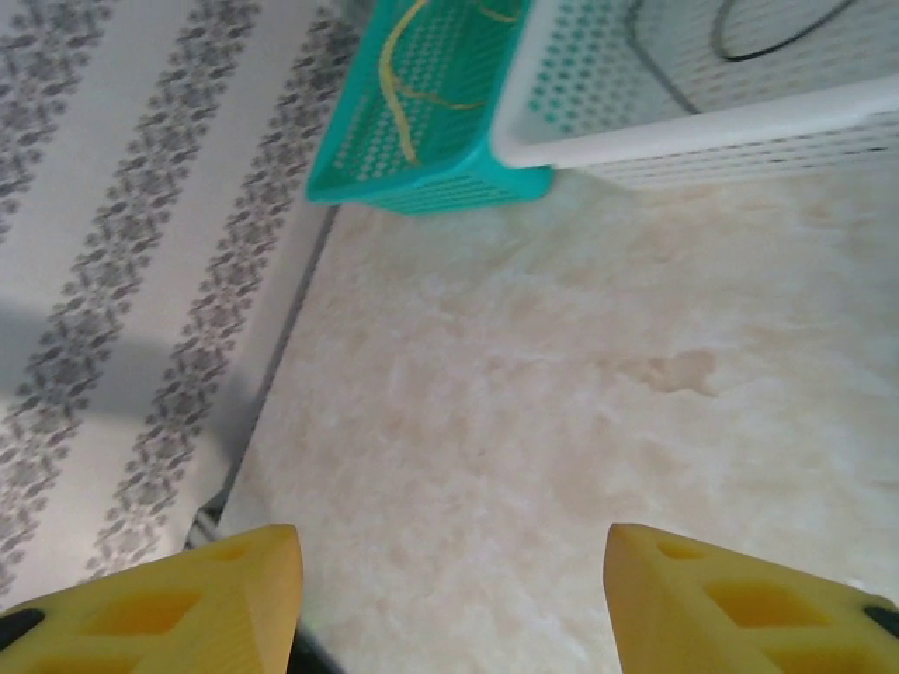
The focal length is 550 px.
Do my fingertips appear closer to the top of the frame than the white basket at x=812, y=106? no
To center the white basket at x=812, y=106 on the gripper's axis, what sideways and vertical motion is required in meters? 0.134m to the right / 0.063m up
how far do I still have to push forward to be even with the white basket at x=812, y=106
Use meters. 0.150m
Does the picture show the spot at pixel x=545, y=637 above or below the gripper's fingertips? below
